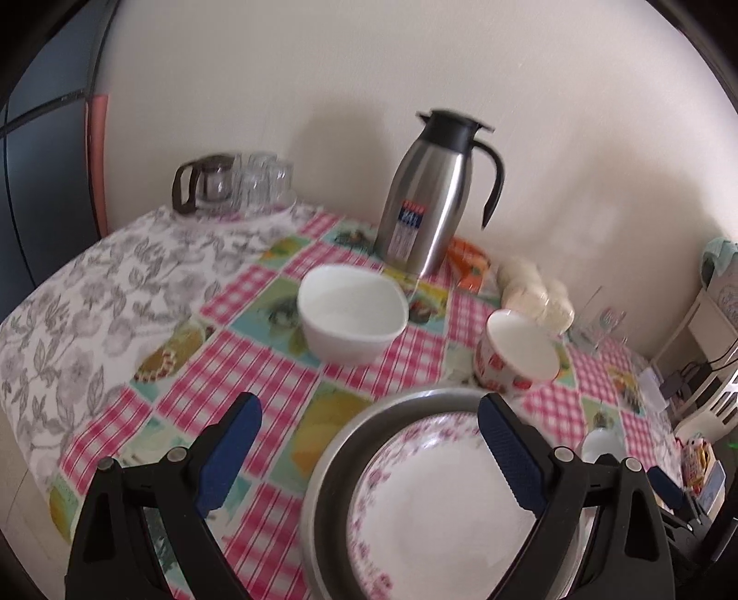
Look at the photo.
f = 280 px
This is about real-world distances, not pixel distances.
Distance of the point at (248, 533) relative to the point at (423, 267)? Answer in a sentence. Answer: As the crow flies, the point at (423, 267) to the point at (248, 533) is 17.1 in.
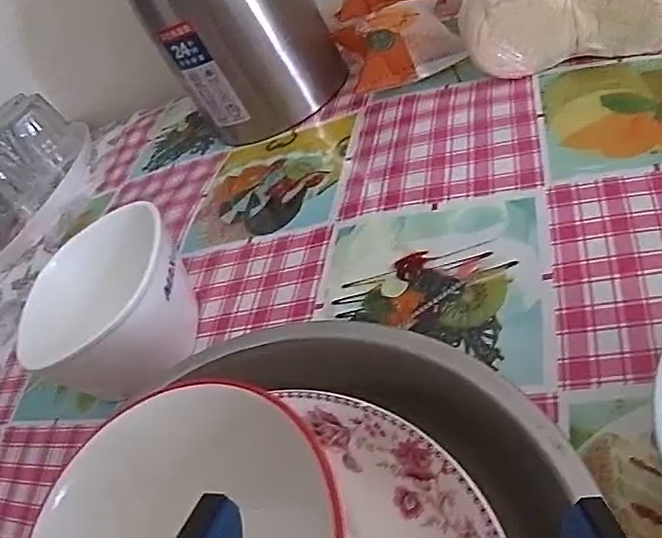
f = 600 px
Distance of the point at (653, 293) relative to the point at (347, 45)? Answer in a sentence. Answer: As the crow flies, the point at (347, 45) to the point at (653, 293) is 12.7 in.
